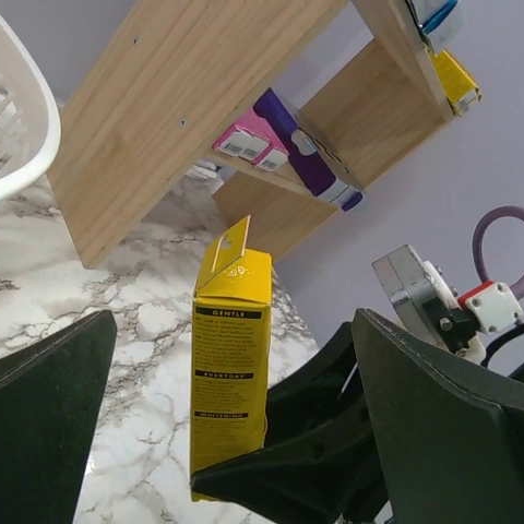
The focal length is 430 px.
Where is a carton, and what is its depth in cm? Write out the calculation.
Position in the image: (231, 308)
Opposite edges: (193, 344), (269, 346)
Apparent size = sqrt((269 - 193)^2 + (346 - 344)^2) = 76 px
Physical size ≈ 3.4 cm
Depth = focal length * physical size / apparent size = 430 * 3.4 / 76 = 19.2 cm
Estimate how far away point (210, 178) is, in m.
0.94
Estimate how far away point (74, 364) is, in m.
0.12
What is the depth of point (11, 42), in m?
0.38
